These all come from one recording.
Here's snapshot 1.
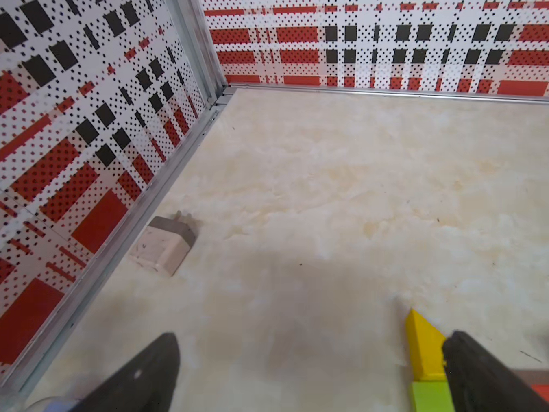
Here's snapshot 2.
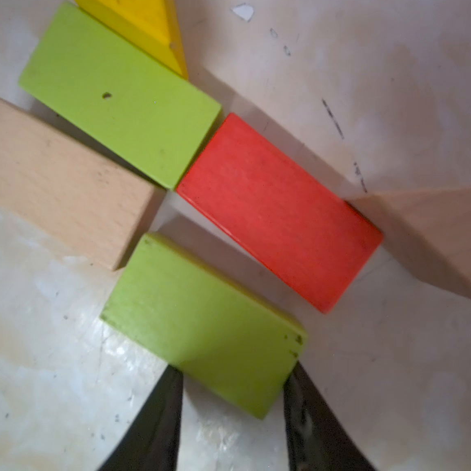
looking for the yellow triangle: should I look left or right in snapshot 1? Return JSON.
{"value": "right"}
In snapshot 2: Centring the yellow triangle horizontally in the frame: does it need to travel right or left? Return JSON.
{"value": "right"}
